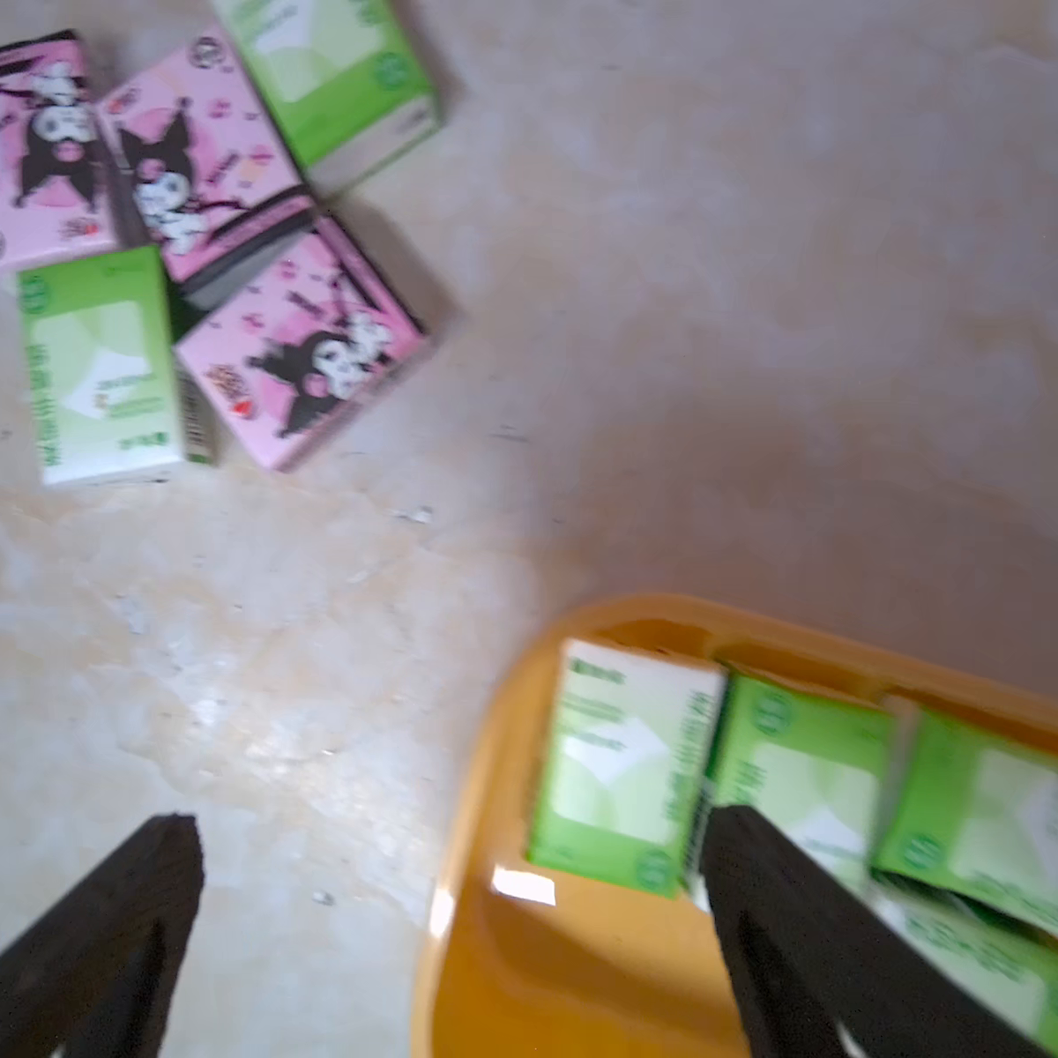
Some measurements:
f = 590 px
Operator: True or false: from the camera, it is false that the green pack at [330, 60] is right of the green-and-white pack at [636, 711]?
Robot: True
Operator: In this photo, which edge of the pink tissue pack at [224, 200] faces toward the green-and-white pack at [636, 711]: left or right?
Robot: Right
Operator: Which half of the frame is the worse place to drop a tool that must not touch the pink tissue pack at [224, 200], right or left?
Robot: Left
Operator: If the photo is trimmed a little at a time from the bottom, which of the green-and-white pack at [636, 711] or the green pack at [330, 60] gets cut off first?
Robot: The green-and-white pack
